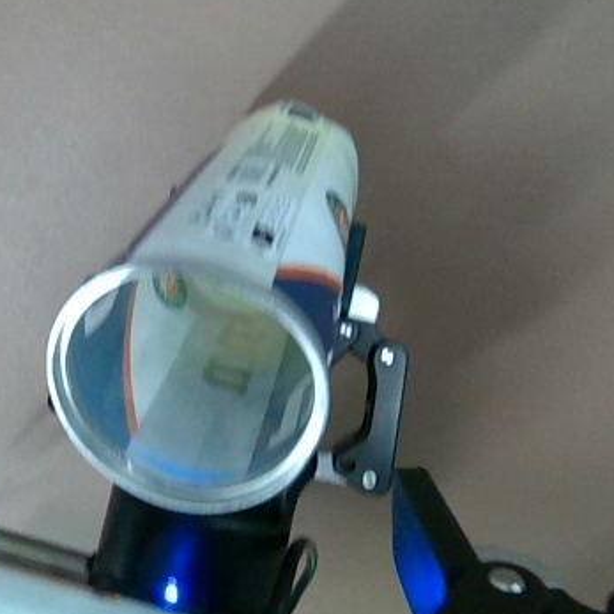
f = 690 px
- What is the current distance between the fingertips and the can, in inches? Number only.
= 2.0
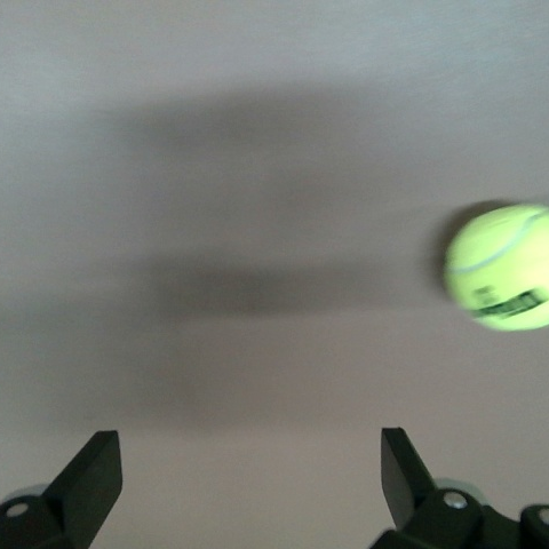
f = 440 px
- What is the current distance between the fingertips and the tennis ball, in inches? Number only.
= 5.9
